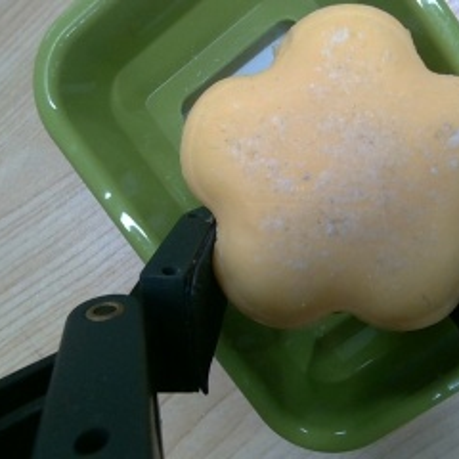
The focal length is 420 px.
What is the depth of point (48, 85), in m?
0.098
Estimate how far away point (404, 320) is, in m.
0.076
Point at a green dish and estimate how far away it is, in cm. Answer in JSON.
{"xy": [339, 379], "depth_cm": 12.3}
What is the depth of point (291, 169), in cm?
7.1
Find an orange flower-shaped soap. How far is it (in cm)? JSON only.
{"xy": [350, 152], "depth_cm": 7.0}
